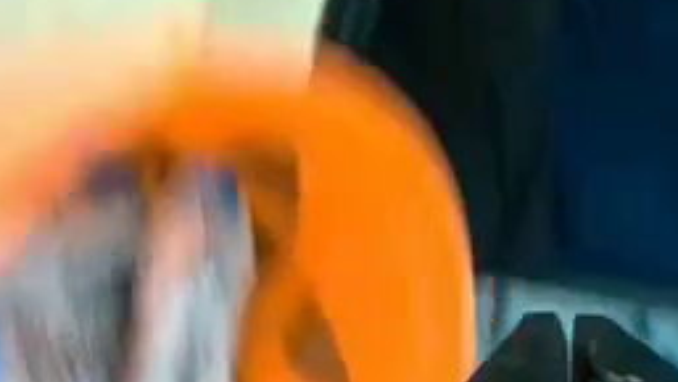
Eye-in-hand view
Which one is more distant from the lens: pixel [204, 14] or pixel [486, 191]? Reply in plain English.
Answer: Probably pixel [486, 191].
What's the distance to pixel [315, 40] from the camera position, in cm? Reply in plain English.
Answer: Pixel [315, 40] sits about 33.0 cm away.
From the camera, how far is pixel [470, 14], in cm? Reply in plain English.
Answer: I'd estimate 39.2 cm.
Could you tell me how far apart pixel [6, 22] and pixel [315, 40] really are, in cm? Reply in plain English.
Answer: About 11.3 cm, straight-line.
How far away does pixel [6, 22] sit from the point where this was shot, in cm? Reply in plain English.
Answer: About 25.1 cm.
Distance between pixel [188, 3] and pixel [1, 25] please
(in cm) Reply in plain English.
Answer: Best guess: 6.0 cm.
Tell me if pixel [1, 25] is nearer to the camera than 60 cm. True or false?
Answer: true
